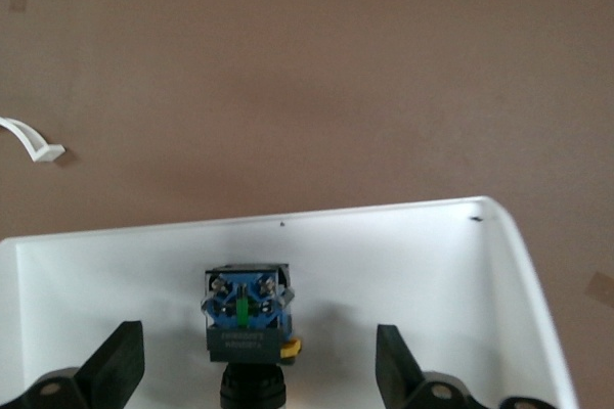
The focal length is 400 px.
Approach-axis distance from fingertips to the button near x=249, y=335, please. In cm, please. It's 0.6cm.
